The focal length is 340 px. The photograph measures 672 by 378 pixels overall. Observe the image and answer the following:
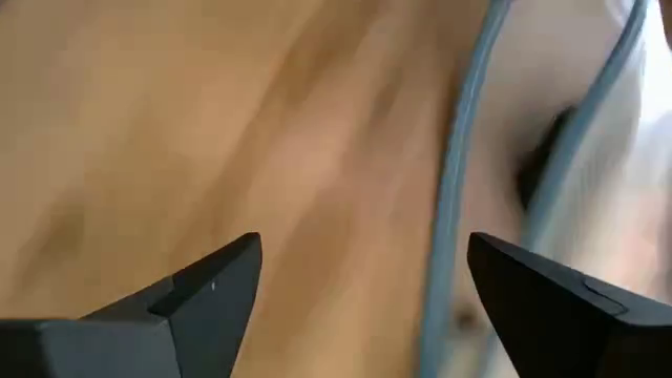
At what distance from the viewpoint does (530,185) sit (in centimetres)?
24.3

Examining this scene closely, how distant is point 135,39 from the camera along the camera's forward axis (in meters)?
0.140

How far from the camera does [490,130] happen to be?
0.227m

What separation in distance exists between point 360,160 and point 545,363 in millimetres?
128

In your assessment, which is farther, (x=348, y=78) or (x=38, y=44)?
(x=348, y=78)

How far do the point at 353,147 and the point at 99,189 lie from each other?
4.57 inches

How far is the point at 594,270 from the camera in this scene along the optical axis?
0.266 m

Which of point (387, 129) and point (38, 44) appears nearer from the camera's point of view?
point (38, 44)

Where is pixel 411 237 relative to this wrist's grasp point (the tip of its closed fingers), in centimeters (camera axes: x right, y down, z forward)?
(3.3, 0.9, 8.8)

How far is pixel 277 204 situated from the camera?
0.538 feet

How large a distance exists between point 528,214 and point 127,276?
9.64 inches

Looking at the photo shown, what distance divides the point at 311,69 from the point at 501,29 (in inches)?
5.89

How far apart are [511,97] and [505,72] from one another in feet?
0.057

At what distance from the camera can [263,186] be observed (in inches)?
6.34

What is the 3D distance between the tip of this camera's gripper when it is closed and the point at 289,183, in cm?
7.0

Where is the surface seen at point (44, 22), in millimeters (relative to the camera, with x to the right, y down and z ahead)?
(-110, -63, 127)

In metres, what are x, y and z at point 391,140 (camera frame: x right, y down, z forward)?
(0.031, -0.028, 0.193)

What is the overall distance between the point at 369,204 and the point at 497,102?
0.401 ft

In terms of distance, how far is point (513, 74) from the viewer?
0.239m

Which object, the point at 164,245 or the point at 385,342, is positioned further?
the point at 385,342

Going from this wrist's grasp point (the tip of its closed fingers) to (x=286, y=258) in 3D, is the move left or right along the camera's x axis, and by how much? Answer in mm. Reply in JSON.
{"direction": "left", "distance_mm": 35}

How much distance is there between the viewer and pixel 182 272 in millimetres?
75

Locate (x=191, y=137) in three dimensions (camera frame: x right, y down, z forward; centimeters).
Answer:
(-6.3, -2.3, 14.8)

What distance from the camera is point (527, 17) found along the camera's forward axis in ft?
0.809

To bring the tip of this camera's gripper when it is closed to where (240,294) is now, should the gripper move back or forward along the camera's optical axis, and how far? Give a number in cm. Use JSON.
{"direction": "back", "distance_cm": 2.2}
